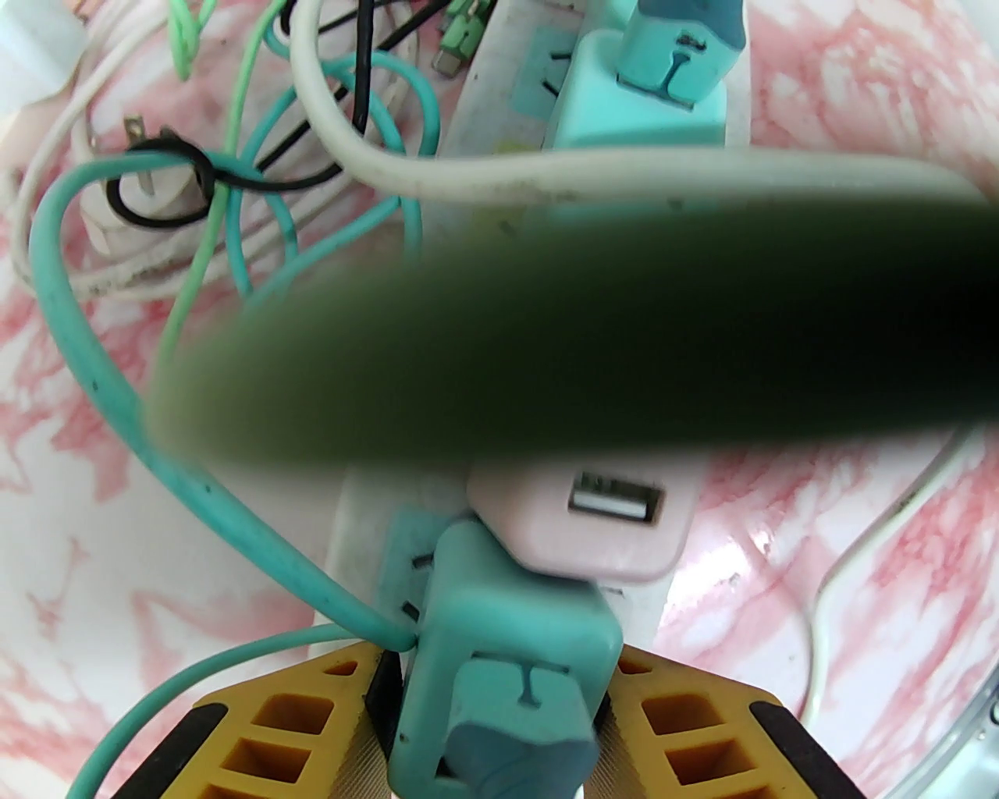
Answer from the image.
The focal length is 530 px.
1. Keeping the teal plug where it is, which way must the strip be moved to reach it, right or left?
right
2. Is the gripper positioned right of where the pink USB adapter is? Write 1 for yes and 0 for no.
0
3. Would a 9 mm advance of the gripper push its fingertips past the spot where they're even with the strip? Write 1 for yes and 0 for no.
0
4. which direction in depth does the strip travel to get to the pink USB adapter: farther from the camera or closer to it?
closer
